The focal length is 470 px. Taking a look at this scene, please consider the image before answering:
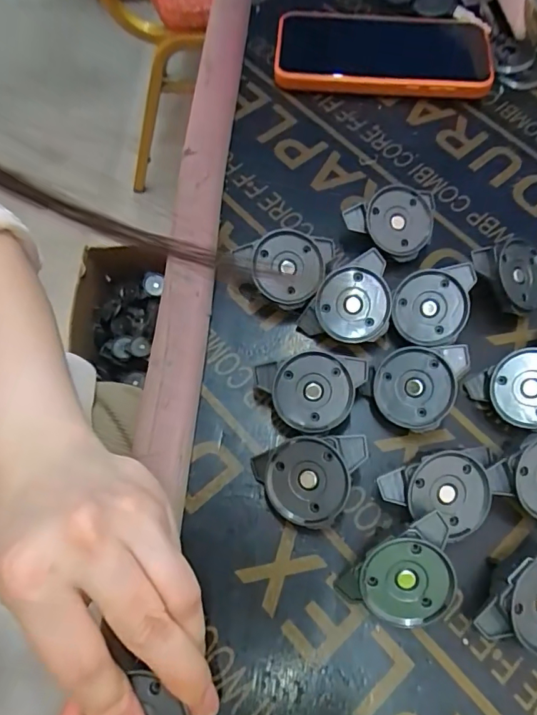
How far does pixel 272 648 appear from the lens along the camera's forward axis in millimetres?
212

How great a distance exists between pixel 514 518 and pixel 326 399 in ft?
0.38

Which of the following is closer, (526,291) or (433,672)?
(433,672)

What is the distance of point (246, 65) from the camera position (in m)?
0.39

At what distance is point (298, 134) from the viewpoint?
0.35 meters

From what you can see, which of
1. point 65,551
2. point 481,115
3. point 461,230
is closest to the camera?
point 65,551

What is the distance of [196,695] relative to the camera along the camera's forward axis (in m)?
0.18

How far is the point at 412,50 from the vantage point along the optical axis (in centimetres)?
40.6

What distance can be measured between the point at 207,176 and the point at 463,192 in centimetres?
17.6

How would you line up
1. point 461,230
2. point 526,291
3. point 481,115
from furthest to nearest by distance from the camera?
point 481,115
point 461,230
point 526,291

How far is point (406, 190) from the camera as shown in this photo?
0.29 metres

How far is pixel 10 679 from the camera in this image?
0.890 ft

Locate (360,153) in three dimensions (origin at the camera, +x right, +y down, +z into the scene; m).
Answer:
(0.067, -0.146, 0.343)

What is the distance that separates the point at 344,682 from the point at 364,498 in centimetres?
8.4

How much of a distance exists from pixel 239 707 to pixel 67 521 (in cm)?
11.7

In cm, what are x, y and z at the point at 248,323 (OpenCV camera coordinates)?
(-1.1, -2.0, 28.9)

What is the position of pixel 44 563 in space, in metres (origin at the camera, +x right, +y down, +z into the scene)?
(-0.077, 0.072, 0.166)

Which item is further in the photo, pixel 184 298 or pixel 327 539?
pixel 184 298

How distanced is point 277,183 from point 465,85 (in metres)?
0.17

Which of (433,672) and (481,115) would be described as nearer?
(433,672)

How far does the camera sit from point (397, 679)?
0.20 m

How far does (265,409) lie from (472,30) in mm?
359

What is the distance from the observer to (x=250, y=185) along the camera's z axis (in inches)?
13.24
